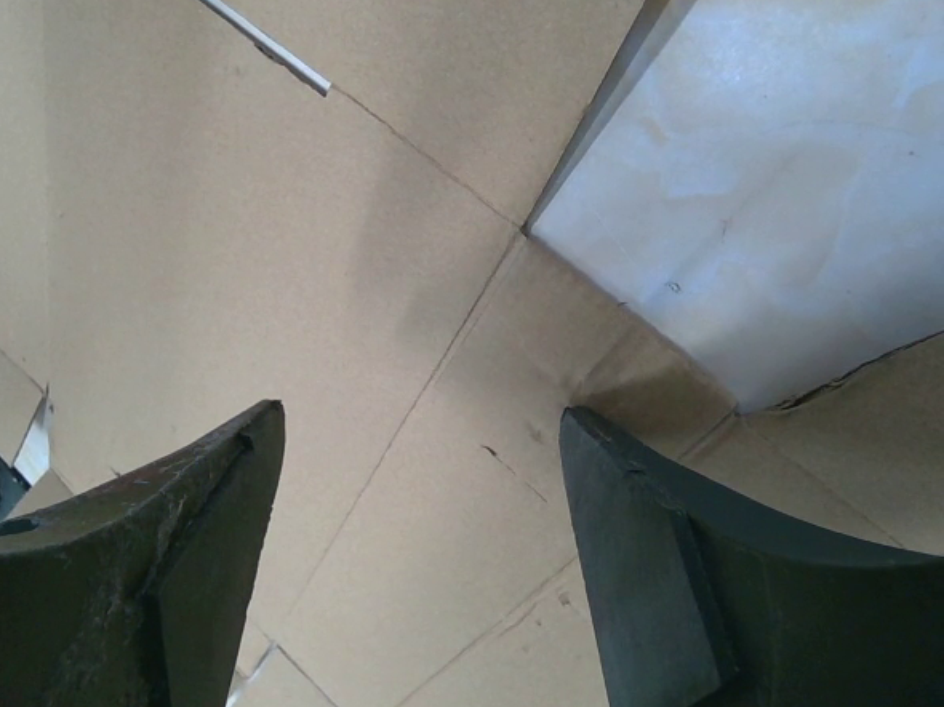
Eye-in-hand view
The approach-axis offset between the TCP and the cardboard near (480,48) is 0.047 metres.
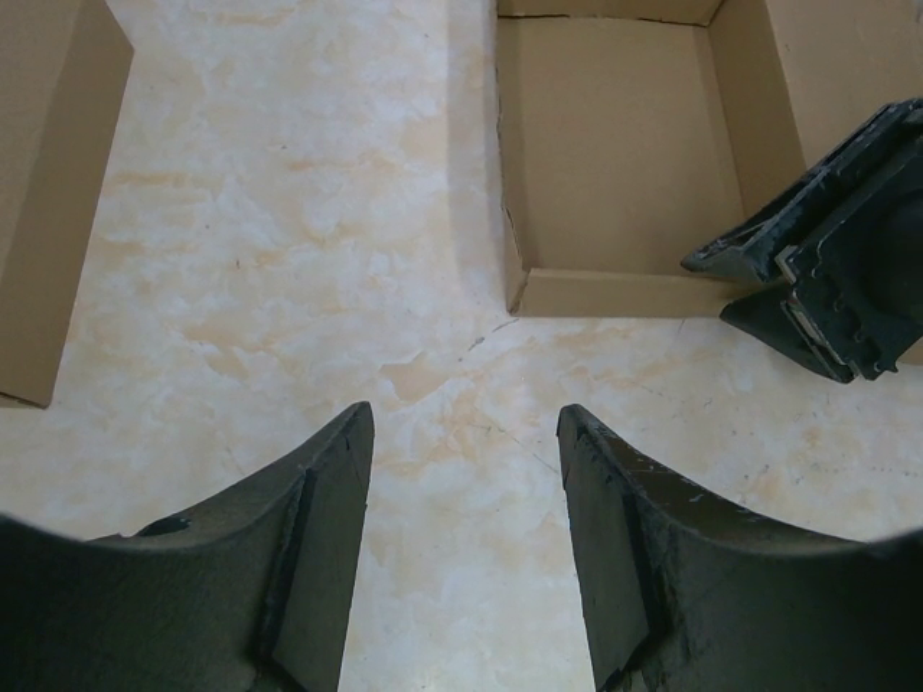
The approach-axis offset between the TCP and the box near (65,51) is 0.259 metres.
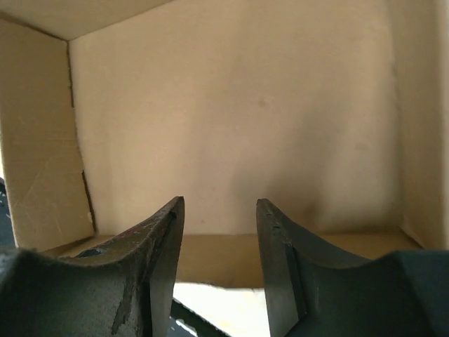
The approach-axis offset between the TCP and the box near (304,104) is 0.065 metres.
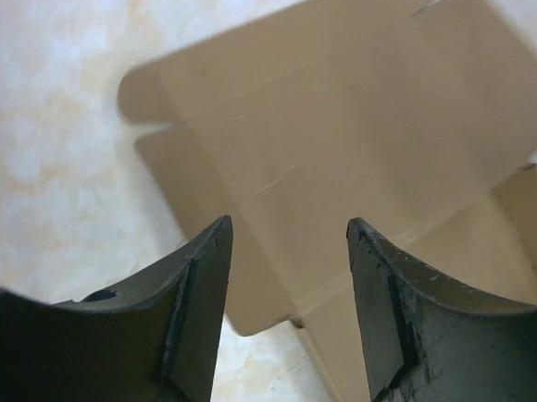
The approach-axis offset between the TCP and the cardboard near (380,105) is 0.159 metres.
